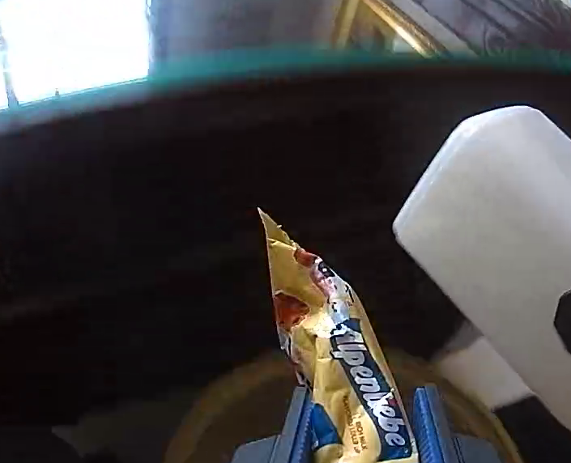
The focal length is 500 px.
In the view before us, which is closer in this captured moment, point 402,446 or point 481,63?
point 402,446

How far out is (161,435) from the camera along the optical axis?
1.151 feet

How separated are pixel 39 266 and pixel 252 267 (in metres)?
0.136

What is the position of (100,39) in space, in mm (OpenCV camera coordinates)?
(-82, -84, 195)

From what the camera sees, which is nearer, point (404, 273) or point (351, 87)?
point (351, 87)

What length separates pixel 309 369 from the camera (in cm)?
11.5

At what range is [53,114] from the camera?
0.562ft

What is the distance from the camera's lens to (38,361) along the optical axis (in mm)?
282

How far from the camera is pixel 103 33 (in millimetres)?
199

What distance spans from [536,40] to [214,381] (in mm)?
337

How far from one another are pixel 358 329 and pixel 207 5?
0.607ft

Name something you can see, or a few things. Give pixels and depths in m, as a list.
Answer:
- yellow snack wrapper [343,387]: 0.108 m
- bottle [534,265]: 0.110 m

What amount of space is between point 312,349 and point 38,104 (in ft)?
0.442

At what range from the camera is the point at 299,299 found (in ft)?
0.410

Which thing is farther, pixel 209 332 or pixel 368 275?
pixel 368 275

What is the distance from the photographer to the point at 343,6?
0.252 metres

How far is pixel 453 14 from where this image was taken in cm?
28.1

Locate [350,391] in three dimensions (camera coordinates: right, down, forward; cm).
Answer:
(1.4, 3.6, 10.8)
